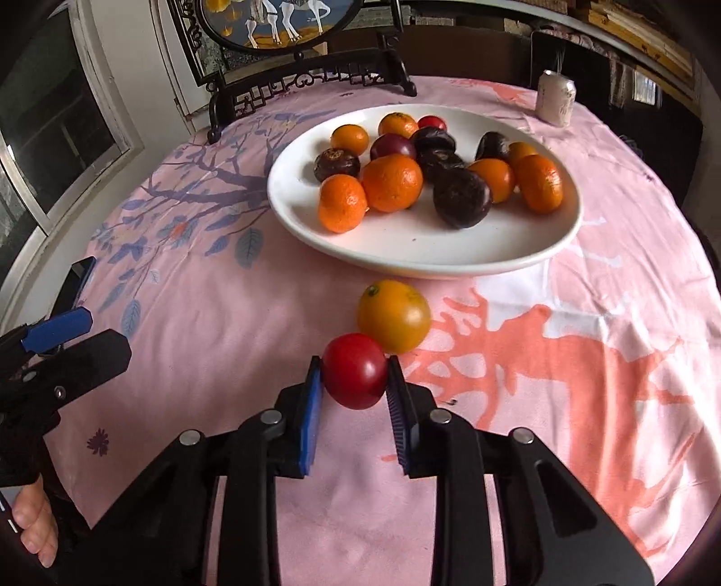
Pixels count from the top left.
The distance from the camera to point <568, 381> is 0.113 meters.
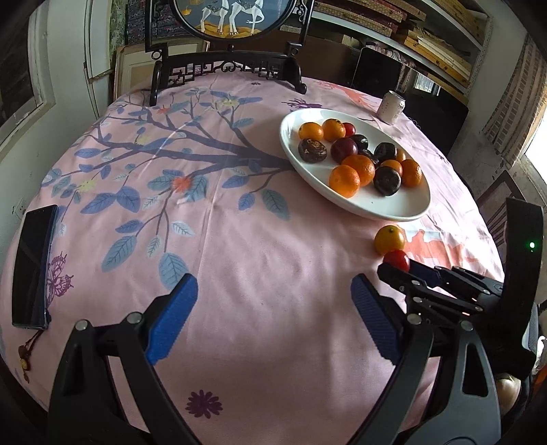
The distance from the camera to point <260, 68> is 0.454 meters.
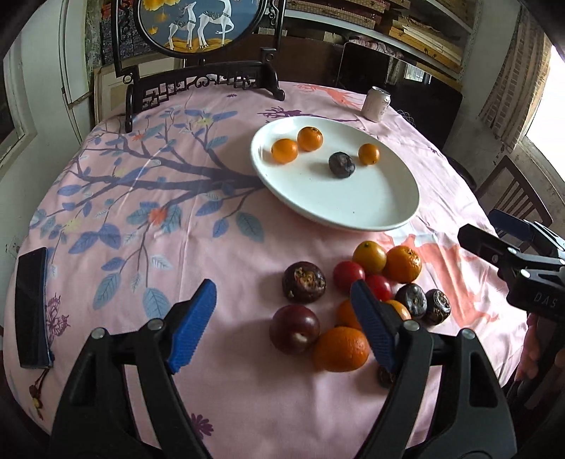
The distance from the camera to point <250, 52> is 0.883 meters.
